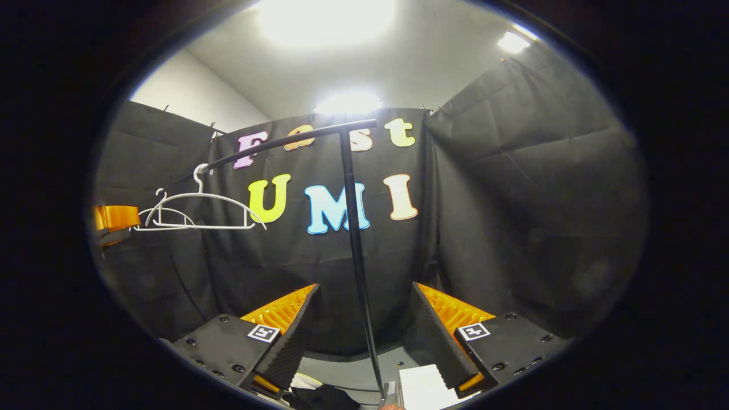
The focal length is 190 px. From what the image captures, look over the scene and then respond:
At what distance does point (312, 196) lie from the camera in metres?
1.045

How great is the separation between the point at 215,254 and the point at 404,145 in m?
1.564

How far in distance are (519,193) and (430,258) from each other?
70.3cm

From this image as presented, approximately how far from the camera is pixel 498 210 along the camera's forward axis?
2.205ft

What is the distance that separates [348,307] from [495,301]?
2.663ft

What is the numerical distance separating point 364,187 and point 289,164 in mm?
519

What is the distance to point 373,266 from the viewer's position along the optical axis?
100.4 cm

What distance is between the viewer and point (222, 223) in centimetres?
94.7

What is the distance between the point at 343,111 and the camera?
1.157m

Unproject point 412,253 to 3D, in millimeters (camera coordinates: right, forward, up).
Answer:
(288, 1065, -309)

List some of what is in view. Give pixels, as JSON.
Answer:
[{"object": "dark garment", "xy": [322, 395]}]

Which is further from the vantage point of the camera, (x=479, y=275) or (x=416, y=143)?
(x=416, y=143)

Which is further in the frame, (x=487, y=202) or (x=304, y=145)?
(x=304, y=145)

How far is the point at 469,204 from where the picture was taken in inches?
33.31

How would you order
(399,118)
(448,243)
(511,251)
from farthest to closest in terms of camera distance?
(399,118) > (448,243) > (511,251)

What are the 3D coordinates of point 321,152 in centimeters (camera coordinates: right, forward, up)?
(-28.4, 108.5, 41.5)

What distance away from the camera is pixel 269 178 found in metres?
1.034

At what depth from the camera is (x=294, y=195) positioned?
1.033m
